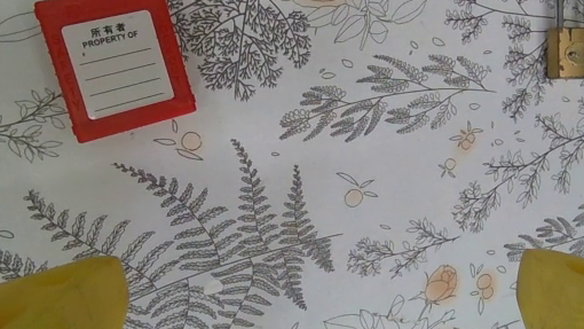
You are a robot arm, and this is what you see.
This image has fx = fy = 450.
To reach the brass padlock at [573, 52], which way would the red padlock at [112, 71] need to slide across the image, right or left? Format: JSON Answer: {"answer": "right"}
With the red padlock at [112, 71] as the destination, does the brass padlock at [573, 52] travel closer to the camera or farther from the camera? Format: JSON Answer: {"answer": "closer"}
